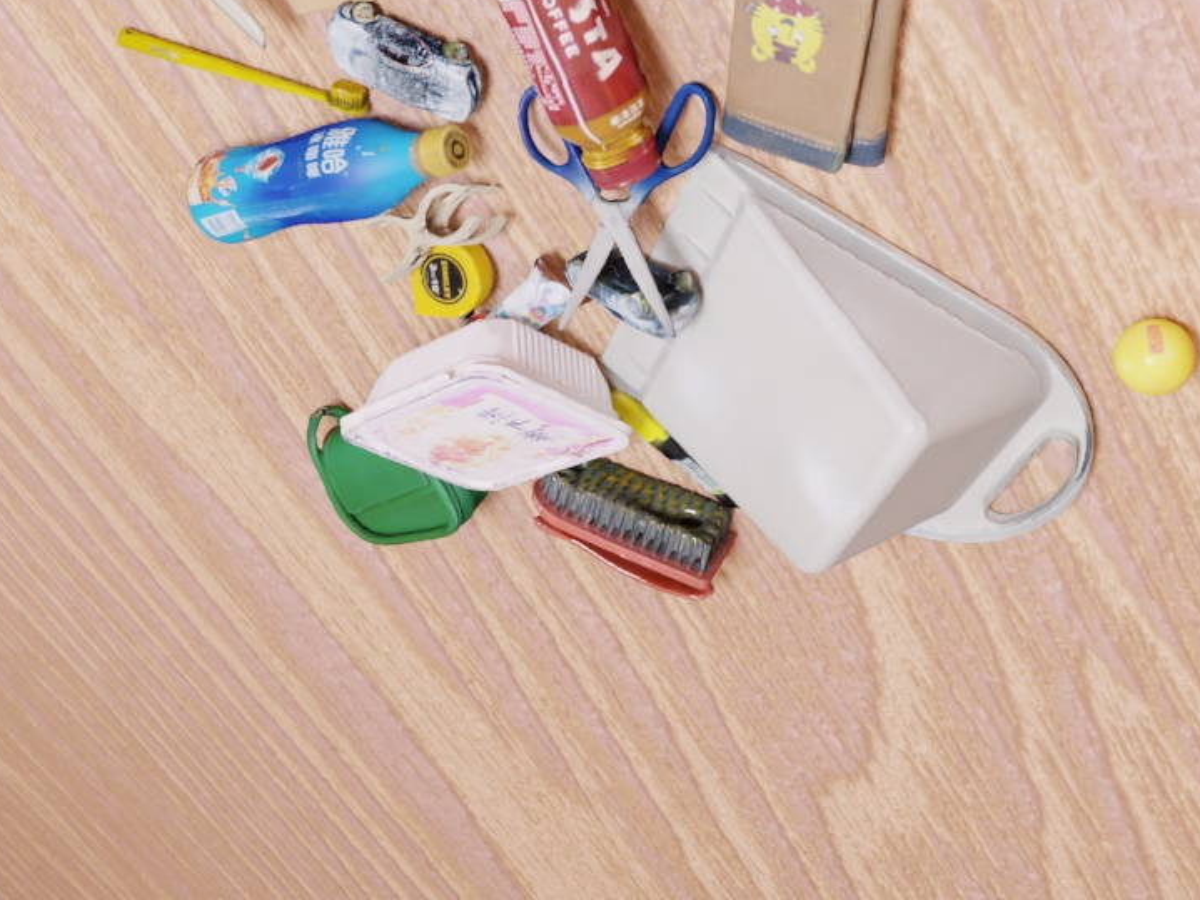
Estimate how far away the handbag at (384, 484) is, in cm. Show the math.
Edges: (308, 421), (467, 521)
Actual size across the line of sight ≈ 14.2 cm
Size in pixels = √((467 − 308)² + (521 − 421)²) = 188 px
Focal length ≈ 1530 px
Depth = focal length × actual size / size in pixels = 1530 × 14.2 / 188 = 115.6 cm
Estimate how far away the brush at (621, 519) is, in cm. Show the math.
Edges: (531, 487), (726, 557)
Actual size across the line of sight ≈ 14.6 cm
Size in pixels = √((726 − 531)² + (557 − 487)²) = 207 px
Depth = focal length × actual size / size in pixels = 1530 × 14.6 / 207 = 107.9 cm
